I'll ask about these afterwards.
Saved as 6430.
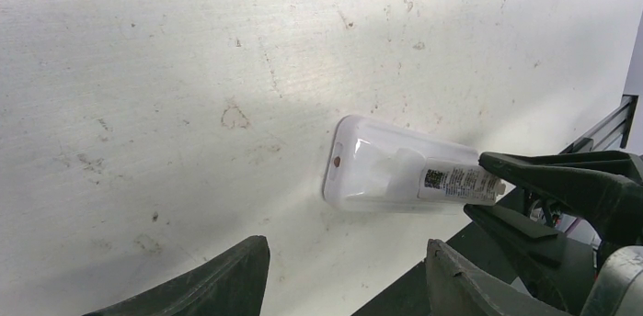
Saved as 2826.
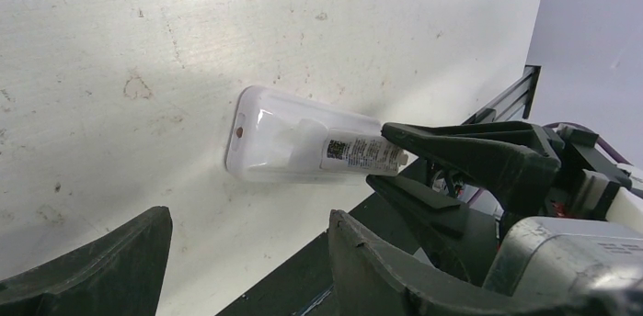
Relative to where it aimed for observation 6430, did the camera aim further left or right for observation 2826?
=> right
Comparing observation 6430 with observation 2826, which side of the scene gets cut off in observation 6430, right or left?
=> right
